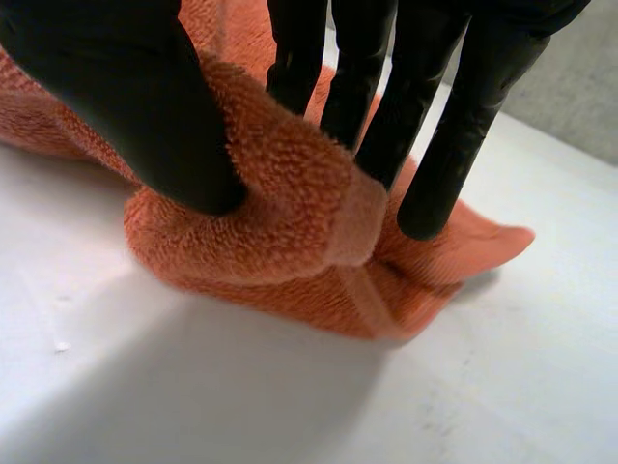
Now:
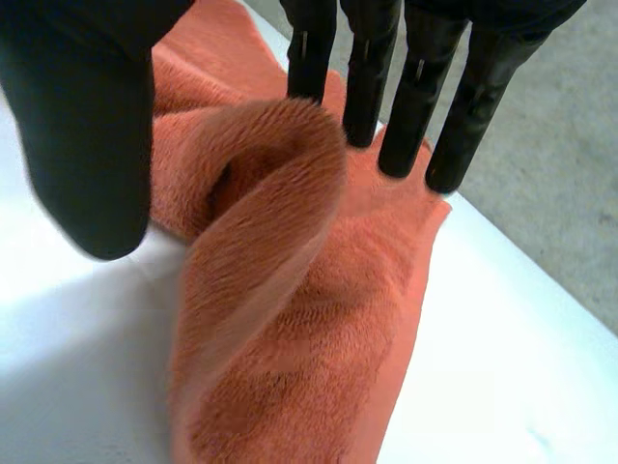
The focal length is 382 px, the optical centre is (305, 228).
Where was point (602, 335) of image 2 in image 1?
out of view
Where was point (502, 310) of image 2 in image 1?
out of view
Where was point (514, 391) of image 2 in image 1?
out of view
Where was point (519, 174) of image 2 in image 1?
[588, 82]
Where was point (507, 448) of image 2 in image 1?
out of view
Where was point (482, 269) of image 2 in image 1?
[588, 194]
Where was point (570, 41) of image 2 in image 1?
out of view
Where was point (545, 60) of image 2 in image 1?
out of view
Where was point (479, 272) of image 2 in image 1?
[588, 198]
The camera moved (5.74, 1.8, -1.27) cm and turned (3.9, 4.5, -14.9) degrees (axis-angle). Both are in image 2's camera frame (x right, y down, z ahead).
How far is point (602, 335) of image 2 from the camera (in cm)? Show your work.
In image 1: out of view, so can't triangulate
Depth by eye: about 49.2 cm
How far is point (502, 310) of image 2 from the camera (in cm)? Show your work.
In image 1: out of view, so can't triangulate
Depth by eye: about 35.4 cm
